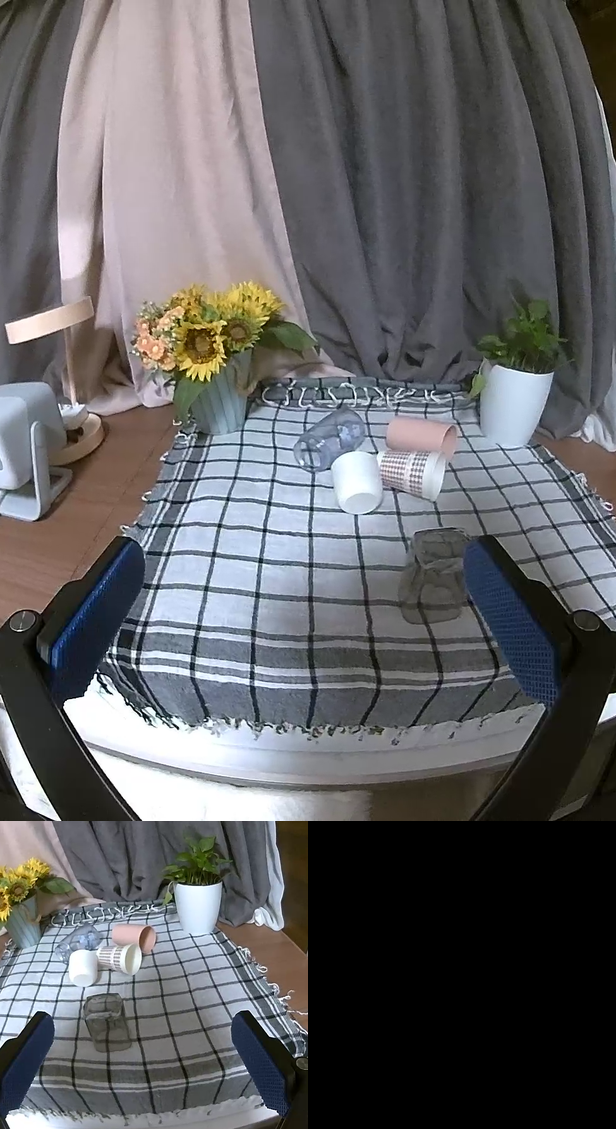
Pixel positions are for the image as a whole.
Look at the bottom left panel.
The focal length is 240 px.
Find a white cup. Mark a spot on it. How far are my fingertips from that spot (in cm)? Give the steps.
Where the fingertips would meet: pixel (143, 1013), depth ≈ 12.9 cm
White cup: pixel (83, 967), depth ≈ 50.7 cm
Ahead = object depth − fingertip depth = 50.7 − 12.9 = 37.8 cm
Right of the fingertips ≈ -12.9 cm
Down from the fingertips ≈ 0.5 cm
Distance = √(ahead² + right² + down²) = √(37.8² + (-12.9)² + 0.5²) = 39.9 cm
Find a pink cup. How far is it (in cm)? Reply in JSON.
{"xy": [135, 937], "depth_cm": 59.1}
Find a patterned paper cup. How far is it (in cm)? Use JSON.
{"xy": [120, 958], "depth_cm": 52.1}
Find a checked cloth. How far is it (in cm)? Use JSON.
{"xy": [178, 991], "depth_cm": 48.8}
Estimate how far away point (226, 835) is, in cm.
61.4
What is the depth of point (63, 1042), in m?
0.403
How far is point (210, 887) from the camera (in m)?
0.585
